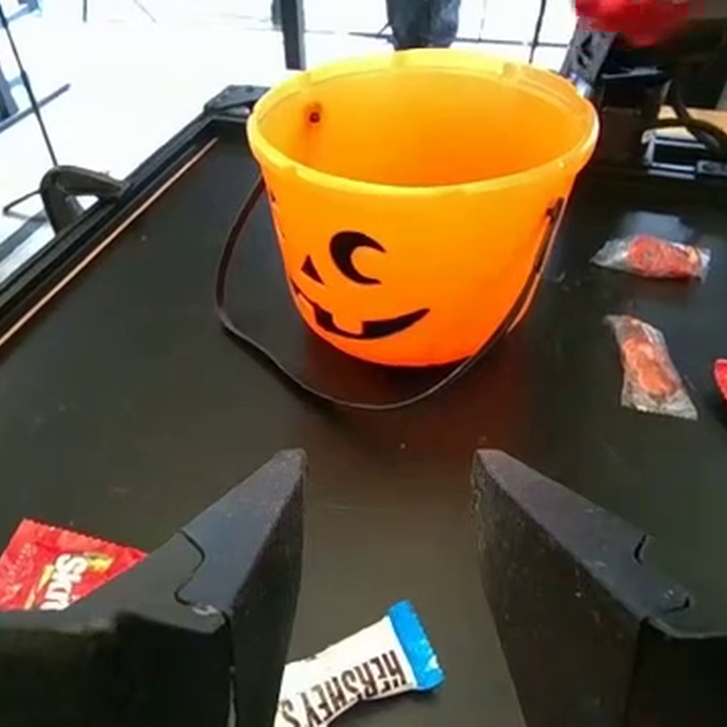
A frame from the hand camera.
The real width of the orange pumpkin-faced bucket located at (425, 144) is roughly 15.6 cm.
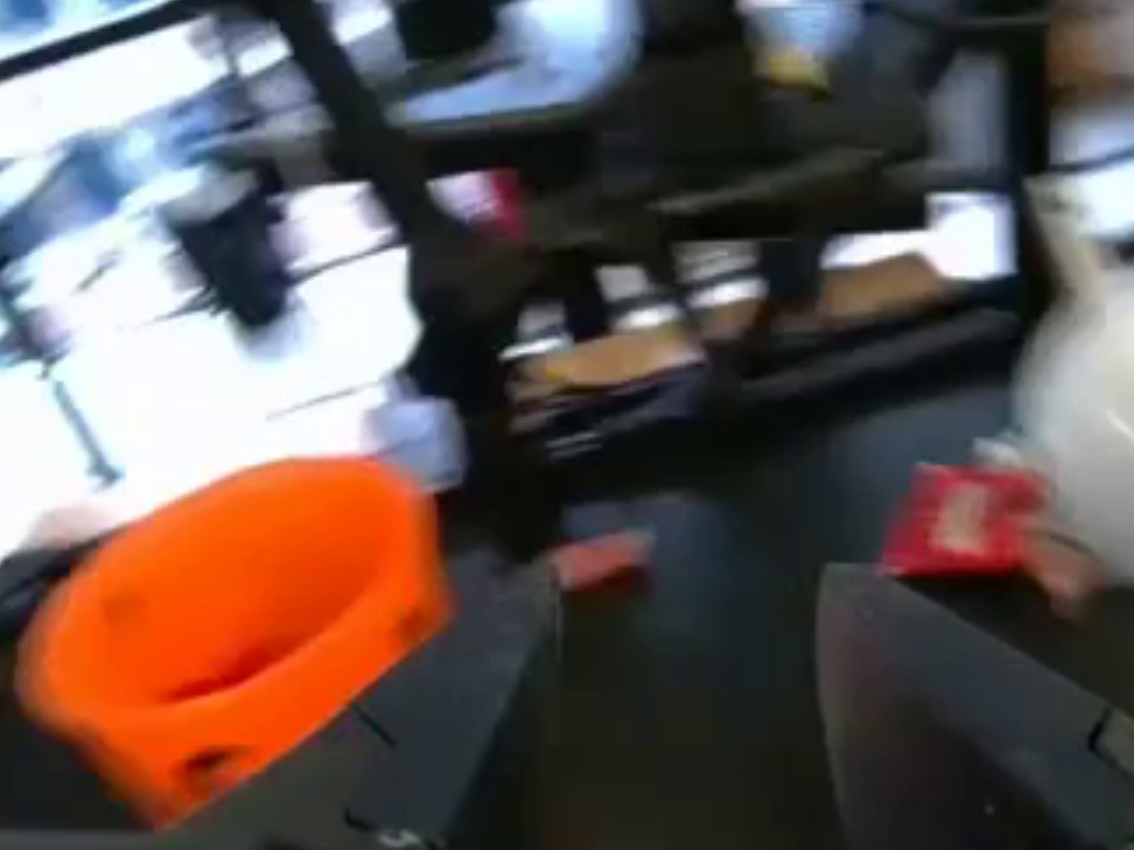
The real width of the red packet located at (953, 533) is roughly 6.5 cm.
